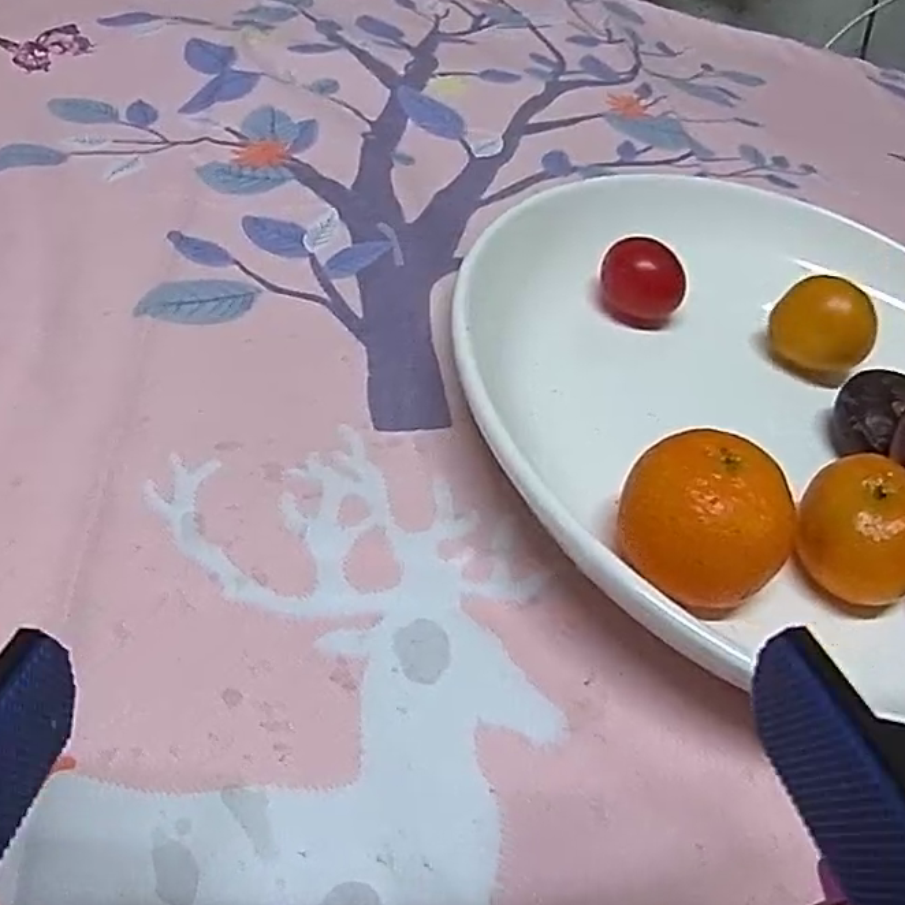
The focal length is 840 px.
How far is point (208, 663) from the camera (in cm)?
18.3
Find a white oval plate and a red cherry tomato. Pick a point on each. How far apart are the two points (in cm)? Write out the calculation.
White oval plate: pixel (533, 328), depth ~ 27.6 cm
Red cherry tomato: pixel (643, 280), depth ~ 28.4 cm
Offset in the image plane ~ 4.4 cm
Depth offset = 28.4 - 27.6 = 0.8 cm
Distance = sqrt(offset in the image plane**2 + depth offset**2) = sqrt(4.4**2 + 0.8**2) = 4.5 cm
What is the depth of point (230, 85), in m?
0.412
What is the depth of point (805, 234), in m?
0.333
